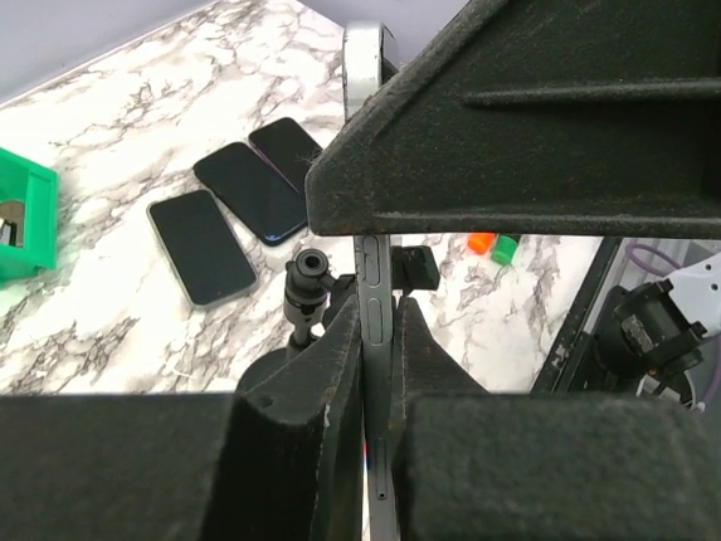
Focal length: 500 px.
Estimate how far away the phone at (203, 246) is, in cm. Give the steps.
Actual size: about 7.1 cm
Edge pixels: (171, 262), (232, 232)
Apparent size = sqrt((232 - 171)^2 + (262 - 232)^2) = 68 px
Depth = focal length * actual size / apparent size = 500 * 7.1 / 68 = 52.2 cm
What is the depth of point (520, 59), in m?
0.083
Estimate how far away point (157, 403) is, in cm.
3.5
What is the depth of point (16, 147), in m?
0.567
